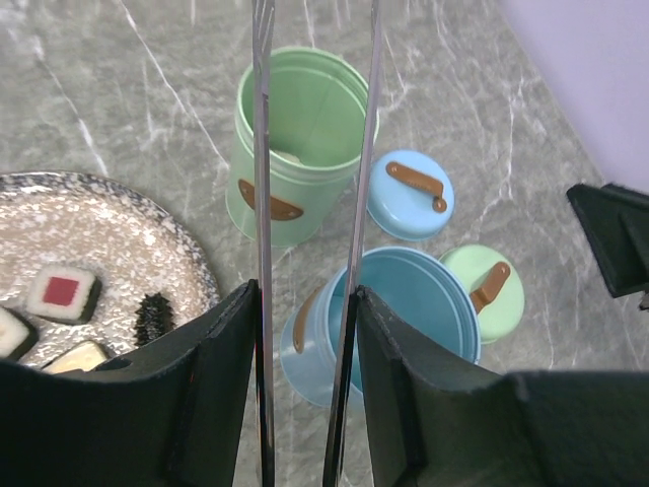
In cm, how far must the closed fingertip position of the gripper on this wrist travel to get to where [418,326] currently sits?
18.7

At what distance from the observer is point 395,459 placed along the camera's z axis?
7.2cm

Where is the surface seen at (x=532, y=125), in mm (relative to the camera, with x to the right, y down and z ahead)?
(307, -177, 576)

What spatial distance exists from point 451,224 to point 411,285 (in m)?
0.207

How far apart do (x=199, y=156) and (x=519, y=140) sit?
43.6 centimetres

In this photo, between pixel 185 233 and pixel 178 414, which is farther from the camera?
pixel 185 233

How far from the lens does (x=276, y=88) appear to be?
320 mm

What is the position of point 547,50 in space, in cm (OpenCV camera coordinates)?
(37.2, -32.5, 65.1)

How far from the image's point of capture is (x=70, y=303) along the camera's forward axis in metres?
0.307

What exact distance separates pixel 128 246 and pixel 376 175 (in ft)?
0.861

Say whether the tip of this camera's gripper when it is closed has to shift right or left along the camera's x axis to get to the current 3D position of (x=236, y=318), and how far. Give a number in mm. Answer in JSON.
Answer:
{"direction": "left", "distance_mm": 18}

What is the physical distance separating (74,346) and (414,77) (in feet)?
1.644

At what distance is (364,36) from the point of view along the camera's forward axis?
21.31 inches

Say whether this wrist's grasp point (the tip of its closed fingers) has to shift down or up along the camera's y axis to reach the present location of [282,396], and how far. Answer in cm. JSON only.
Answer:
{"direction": "down", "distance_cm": 11.8}

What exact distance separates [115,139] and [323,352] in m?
0.312

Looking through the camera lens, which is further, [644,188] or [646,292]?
[644,188]

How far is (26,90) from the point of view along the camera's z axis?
0.387 m

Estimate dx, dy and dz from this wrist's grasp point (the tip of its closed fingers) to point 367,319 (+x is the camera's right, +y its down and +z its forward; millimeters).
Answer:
(19, 3, -36)

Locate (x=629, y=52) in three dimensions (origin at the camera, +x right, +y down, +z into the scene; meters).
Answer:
(0.429, -0.271, 0.551)

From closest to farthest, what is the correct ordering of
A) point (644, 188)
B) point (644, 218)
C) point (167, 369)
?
1. point (167, 369)
2. point (644, 218)
3. point (644, 188)

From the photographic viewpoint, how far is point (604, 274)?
0.256 meters

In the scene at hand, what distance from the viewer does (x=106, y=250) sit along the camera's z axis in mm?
351

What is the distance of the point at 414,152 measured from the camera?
46.5cm

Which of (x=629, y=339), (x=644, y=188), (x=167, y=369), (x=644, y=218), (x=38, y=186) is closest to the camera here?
(x=167, y=369)

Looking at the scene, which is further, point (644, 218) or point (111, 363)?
point (644, 218)

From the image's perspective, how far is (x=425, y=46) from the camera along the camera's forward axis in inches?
22.41

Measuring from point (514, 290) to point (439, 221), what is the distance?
11.2 cm
